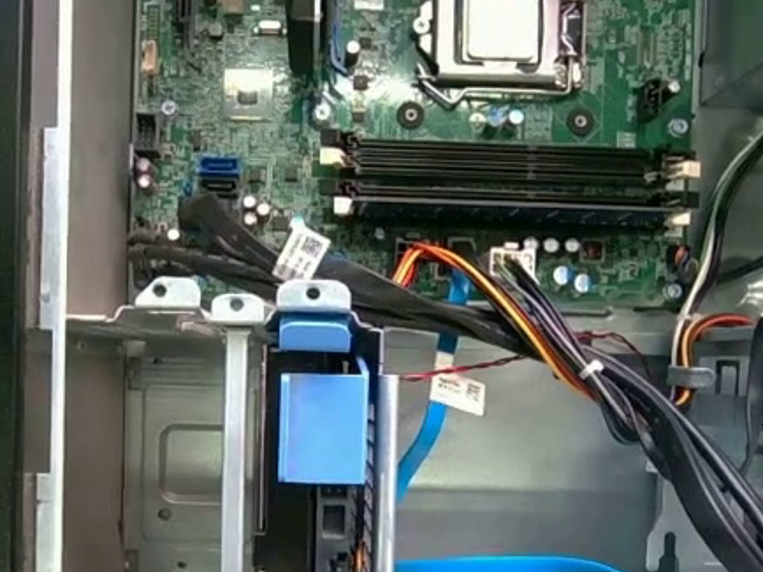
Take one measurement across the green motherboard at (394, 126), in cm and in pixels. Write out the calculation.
True span ≈ 23.9 cm
Opposite edges: (139, 121), (689, 132)
Span in pixels = √((689 - 139)² + (132 - 121)²) = 550 px
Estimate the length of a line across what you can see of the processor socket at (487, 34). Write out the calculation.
True span ≈ 7.3 cm
Opposite edges: (415, 34), (582, 34)
Span in pixels = 582 - 415 = 167 px
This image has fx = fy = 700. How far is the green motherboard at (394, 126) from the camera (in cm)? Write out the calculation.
Depth = focal length × true span / span in pixels = 700 × 23.9 / 550 = 30.4 cm
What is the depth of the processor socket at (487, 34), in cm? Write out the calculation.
Depth = focal length × true span / span in pixels = 700 × 7.3 / 167 = 30.6 cm
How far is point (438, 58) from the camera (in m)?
0.298
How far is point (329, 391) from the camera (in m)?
0.165
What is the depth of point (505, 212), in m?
0.279
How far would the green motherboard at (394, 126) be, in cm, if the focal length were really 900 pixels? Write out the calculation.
Depth = focal length × true span / span in pixels = 900 × 23.9 / 550 = 39.1 cm
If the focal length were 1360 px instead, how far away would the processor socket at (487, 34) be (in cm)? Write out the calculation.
Depth = focal length × true span / span in pixels = 1360 × 7.3 / 167 = 59.4 cm
